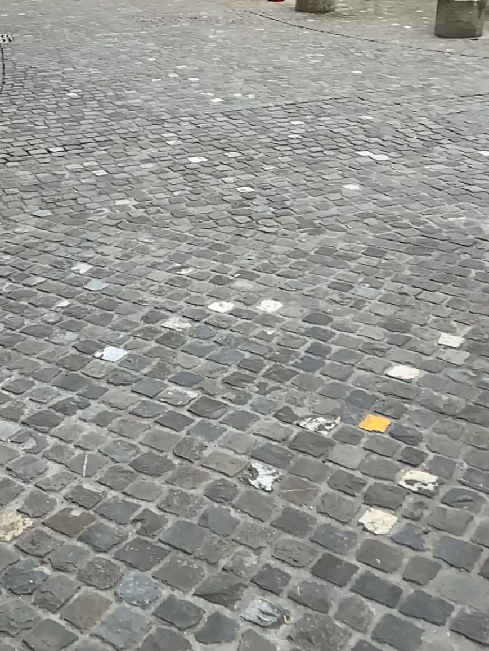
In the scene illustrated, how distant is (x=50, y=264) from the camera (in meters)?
3.80

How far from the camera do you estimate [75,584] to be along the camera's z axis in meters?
2.08

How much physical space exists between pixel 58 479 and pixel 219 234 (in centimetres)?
190

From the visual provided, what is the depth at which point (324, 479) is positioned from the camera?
8.09ft

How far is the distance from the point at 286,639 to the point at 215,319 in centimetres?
155

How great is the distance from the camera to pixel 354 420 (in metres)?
2.72

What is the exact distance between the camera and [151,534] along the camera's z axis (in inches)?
88.6

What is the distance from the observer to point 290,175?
4.91 meters

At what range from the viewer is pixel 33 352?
10.1 ft

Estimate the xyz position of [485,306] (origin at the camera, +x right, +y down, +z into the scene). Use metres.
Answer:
(0.91, -0.07, 3.44)

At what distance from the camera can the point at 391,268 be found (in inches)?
148

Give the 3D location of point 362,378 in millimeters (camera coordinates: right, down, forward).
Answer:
(381, 167, 2951)

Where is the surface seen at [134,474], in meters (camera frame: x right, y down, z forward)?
(-0.30, 0.40, 2.47)

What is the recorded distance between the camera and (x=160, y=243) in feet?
13.2

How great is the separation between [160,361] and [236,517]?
2.82ft
